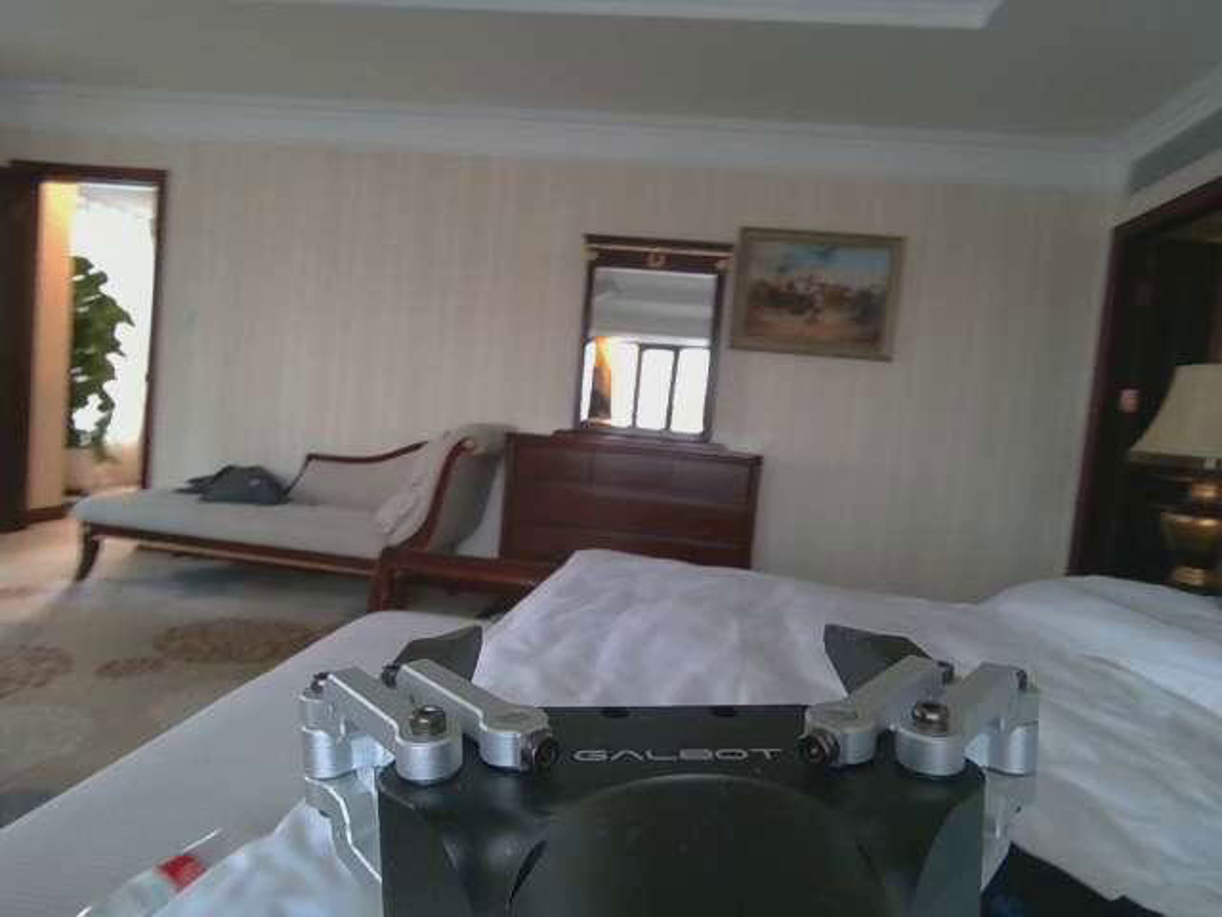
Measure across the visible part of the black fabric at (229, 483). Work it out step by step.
Actual size ≈ 47.9 cm
Opposite edges: (188, 481), (283, 486)
Size in pixels = √((283 - 188)² + (486 - 481)²) = 95 px
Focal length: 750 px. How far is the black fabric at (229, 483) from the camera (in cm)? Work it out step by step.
Depth = focal length · actual size / size in pixels = 750 · 47.9 / 95 = 378.2 cm
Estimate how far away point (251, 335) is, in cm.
389.4
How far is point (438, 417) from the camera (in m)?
3.82
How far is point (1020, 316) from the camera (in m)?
3.51
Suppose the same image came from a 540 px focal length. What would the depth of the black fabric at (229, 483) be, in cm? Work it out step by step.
Depth = focal length · actual size / size in pixels = 540 · 47.9 / 95 = 272.3 cm
